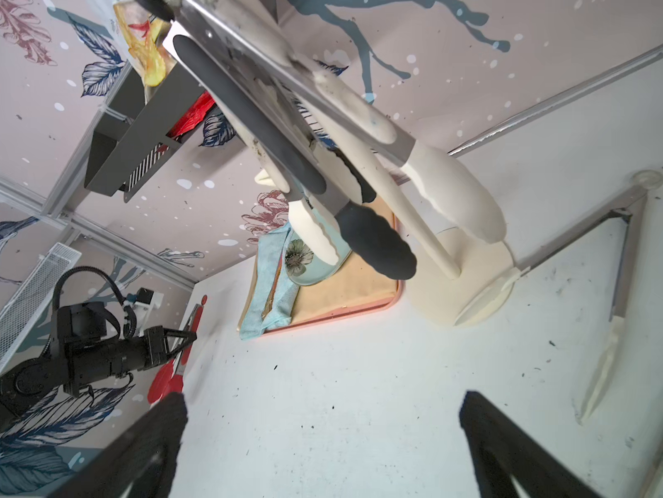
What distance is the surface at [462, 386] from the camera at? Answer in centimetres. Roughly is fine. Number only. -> 33
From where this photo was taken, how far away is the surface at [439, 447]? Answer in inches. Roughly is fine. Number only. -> 12
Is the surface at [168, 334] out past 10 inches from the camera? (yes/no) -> Yes.
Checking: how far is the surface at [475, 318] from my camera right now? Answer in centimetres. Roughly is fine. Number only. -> 35
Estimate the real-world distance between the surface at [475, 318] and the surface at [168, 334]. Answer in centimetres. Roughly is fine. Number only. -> 55
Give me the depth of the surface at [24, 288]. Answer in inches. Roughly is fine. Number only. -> 24
